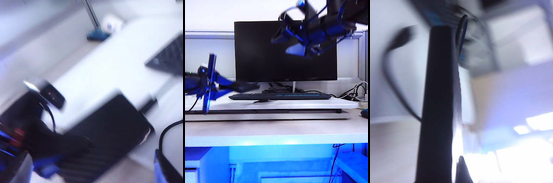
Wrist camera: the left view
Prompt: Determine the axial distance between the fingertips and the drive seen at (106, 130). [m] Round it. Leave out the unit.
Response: 0.11

